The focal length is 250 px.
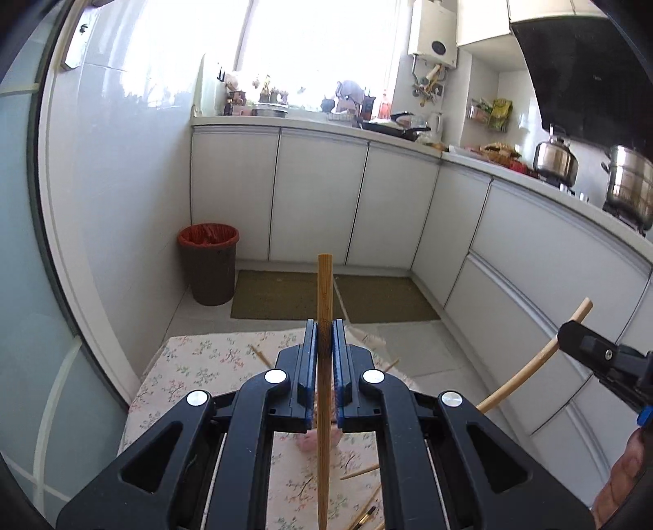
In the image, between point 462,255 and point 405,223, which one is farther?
point 405,223

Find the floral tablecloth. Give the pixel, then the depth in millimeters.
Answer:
(196, 367), 456 millimeters

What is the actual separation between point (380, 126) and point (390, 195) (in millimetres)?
385

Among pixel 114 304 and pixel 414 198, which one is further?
pixel 414 198

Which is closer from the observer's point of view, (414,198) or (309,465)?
(309,465)

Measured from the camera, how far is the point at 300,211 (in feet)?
3.793

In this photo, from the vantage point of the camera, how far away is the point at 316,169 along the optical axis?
1.066 metres

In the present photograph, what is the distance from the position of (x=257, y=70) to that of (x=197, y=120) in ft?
2.628

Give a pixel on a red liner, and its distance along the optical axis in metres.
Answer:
(209,235), 1.050 metres

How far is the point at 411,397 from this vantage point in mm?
68

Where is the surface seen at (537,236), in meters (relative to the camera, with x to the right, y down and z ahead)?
(0.681, -0.098, 0.598)

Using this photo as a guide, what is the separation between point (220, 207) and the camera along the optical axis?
42.46 inches

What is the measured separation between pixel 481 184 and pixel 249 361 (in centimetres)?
103.4

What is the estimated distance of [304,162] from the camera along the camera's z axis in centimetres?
104.0

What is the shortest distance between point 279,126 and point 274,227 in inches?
18.70

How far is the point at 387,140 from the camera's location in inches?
40.55

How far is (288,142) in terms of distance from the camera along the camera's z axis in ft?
3.229

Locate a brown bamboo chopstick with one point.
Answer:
(325, 294)

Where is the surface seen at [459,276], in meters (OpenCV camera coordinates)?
(0.585, 0.044, 1.003)

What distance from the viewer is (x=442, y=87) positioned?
4.362ft
